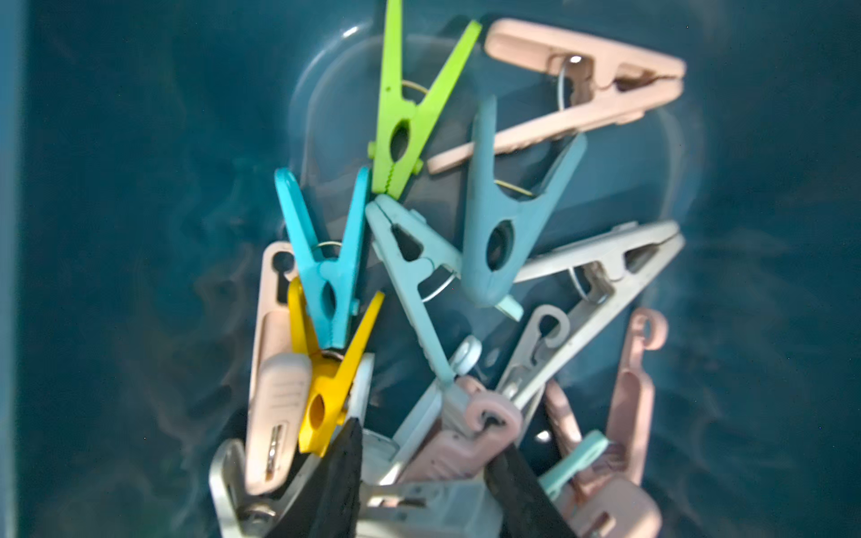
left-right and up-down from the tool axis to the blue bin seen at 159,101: 5.7 cm left, 8.8 cm up
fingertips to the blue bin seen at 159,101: 10.5 cm
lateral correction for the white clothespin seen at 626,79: 6.2 cm right
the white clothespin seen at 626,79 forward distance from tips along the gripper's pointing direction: 4.4 cm
